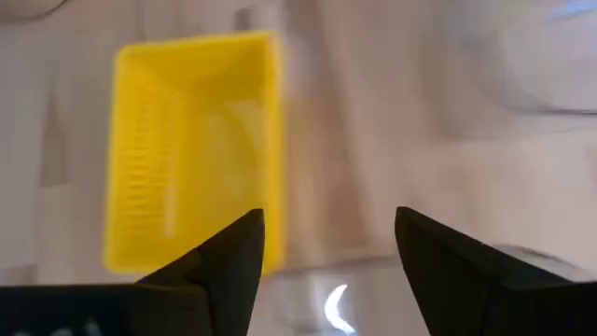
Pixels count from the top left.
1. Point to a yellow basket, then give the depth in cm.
column 191, row 150, 26.4 cm
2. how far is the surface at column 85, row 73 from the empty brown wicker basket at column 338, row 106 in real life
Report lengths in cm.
Not in frame.
